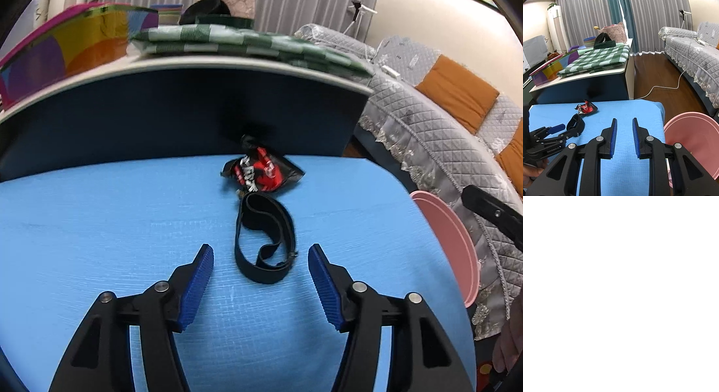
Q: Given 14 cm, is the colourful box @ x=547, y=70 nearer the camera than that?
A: Nope
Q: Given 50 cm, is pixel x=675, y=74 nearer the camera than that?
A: Nope
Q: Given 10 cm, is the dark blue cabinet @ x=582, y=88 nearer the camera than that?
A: Nope
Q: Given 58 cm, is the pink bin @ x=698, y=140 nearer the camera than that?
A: Yep
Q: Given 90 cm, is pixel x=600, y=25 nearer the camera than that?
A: Nope
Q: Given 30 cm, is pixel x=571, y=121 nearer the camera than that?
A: Yep
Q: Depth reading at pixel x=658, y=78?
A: 93.4 cm
